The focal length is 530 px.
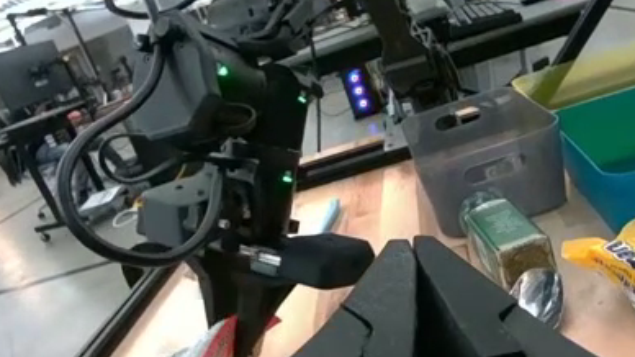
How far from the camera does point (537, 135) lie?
1.559 feet

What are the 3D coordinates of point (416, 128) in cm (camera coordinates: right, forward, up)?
(13.1, 68.8, 6.6)

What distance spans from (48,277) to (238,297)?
373.5 centimetres

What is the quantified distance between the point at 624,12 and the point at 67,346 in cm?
494.7

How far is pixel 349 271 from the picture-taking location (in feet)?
1.113

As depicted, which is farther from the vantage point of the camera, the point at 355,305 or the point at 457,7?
the point at 457,7

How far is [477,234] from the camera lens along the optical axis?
1.358ft

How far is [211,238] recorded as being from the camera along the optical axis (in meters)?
0.340

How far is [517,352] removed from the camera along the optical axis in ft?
0.199

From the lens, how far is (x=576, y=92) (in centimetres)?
66.4

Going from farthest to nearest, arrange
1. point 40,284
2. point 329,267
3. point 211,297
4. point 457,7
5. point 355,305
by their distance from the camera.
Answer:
point 40,284, point 457,7, point 211,297, point 329,267, point 355,305

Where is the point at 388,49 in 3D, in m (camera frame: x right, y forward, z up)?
(0.092, 0.676, 0.166)

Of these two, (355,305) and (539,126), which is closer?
(355,305)

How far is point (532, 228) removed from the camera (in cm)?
37.6

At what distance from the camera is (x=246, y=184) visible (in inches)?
14.06

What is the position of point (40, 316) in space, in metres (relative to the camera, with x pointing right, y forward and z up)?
(-1.540, 3.084, -0.770)

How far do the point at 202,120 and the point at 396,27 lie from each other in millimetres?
416

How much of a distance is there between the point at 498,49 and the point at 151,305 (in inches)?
35.06

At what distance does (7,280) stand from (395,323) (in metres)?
4.428

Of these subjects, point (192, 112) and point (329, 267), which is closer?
point (192, 112)

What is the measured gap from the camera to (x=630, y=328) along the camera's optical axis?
1.020 feet

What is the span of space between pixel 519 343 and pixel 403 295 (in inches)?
0.76

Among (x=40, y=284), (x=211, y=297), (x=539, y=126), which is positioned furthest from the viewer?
(x=40, y=284)
